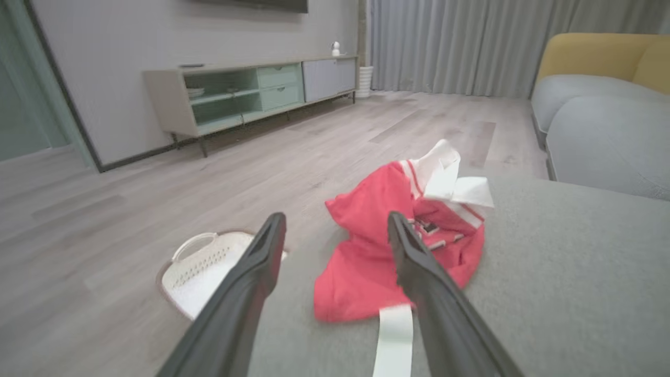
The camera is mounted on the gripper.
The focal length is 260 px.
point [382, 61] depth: 3.6 meters.
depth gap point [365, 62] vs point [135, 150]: 1.6 meters.
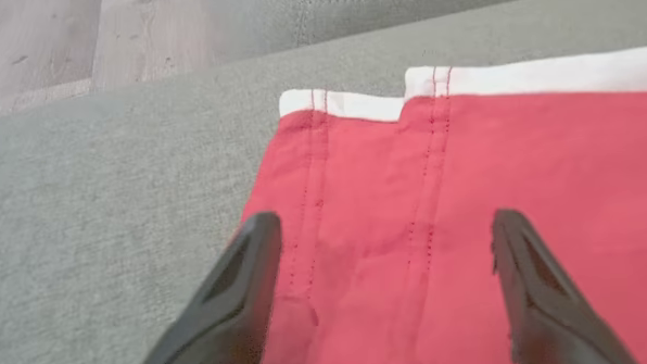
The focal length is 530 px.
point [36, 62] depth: 1.1 meters.
